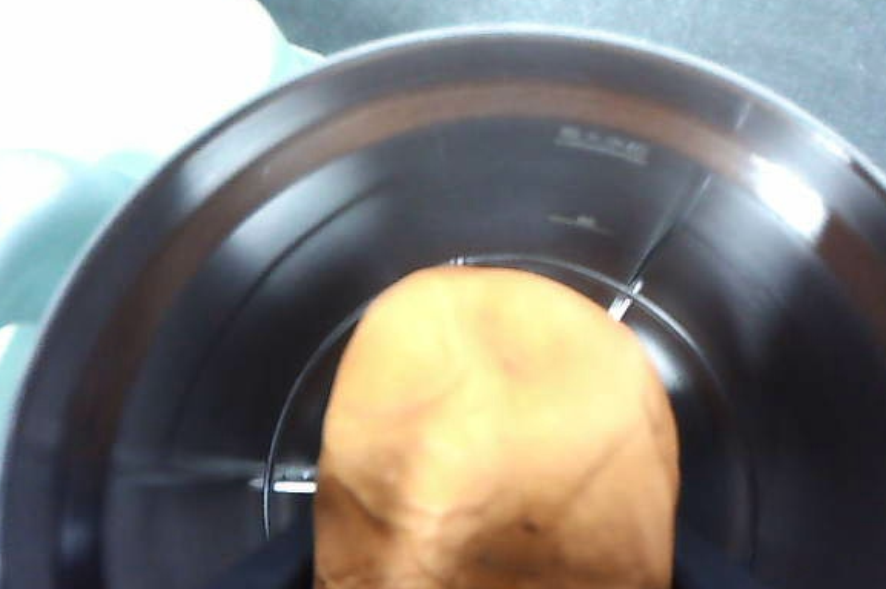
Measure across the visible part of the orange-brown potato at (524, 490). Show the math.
Real size ≈ 4.2 cm
Edges: (320, 490), (677, 490)
Size in pixels = 677 - 320 = 357 px
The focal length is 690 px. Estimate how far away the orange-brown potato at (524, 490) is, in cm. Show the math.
Distance = focal length * real size / size in pixels = 690 * 4.2 / 357 = 8.1 cm
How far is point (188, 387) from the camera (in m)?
0.12
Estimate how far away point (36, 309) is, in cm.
14.0
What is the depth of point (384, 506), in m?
0.08
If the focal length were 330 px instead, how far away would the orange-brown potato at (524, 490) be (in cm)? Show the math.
Distance = focal length * real size / size in pixels = 330 * 4.2 / 357 = 3.9 cm
